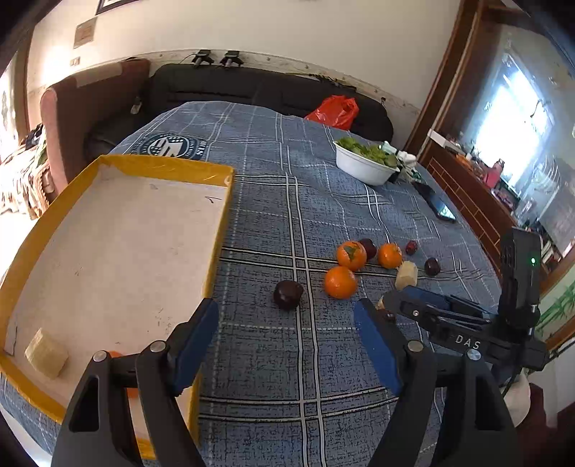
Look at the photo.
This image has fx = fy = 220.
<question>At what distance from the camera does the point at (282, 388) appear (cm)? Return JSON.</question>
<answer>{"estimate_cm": 15.0}</answer>
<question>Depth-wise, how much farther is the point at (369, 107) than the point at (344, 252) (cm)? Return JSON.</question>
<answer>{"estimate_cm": 105.9}</answer>
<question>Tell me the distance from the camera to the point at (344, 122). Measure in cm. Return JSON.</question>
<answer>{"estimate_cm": 96.3}</answer>
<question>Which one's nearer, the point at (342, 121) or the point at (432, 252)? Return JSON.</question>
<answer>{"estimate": "point at (432, 252)"}</answer>
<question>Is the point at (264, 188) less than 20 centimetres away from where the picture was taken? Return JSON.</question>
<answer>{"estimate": false}</answer>
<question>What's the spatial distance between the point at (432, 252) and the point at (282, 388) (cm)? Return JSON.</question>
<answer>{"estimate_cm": 33.7}</answer>
